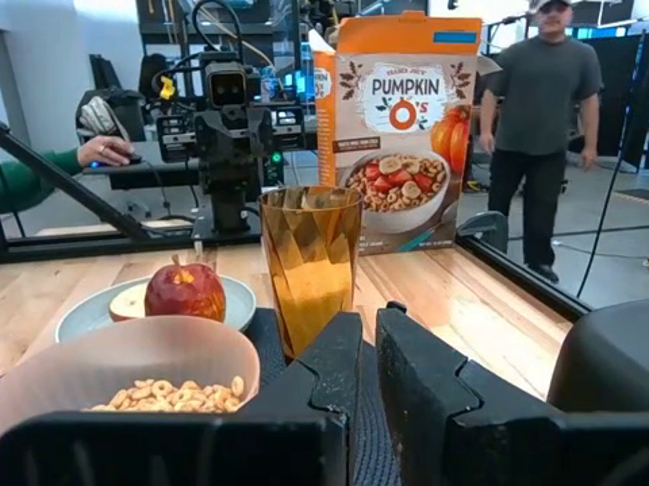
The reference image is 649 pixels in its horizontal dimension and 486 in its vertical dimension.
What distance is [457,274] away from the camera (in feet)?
1.97

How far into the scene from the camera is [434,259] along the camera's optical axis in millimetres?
649

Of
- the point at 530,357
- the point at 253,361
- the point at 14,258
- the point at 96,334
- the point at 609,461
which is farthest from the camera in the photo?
the point at 14,258

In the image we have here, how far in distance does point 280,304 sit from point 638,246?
3.57 m

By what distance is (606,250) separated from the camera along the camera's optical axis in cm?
302.7

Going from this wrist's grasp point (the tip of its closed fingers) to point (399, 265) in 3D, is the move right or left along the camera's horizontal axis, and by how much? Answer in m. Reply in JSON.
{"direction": "right", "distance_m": 0.098}

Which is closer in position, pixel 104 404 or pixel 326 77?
pixel 104 404

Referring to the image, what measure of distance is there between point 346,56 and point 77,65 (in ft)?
17.13

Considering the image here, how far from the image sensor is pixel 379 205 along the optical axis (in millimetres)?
649

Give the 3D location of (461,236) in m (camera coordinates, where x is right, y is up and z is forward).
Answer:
(0.221, 0.010, 0.697)

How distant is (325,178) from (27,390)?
0.44 metres

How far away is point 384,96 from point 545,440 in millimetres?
603

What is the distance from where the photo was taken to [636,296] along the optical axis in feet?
7.86

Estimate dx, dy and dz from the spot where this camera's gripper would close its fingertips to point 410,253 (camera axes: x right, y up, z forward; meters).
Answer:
(0.122, 0.003, 0.572)

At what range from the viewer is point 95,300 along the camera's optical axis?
0.47 m

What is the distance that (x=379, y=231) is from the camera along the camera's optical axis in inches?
26.09

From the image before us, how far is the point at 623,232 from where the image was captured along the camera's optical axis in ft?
11.09

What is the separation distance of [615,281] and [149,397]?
2923 mm

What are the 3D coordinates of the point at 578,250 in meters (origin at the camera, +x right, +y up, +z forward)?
(1.779, -0.052, 3.016)

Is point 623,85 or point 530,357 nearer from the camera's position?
point 530,357

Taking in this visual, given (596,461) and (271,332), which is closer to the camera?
(596,461)

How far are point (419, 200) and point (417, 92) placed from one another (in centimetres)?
15.5

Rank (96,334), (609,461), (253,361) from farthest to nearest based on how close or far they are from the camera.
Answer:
(96,334) → (253,361) → (609,461)

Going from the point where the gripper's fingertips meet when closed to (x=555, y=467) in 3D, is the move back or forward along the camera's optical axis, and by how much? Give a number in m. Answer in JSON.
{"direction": "back", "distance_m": 0.071}

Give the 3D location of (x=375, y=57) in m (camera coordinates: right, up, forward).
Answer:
(0.068, 0.246, 0.577)

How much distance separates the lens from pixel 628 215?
3.79m

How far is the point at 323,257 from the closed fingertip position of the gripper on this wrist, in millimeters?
240
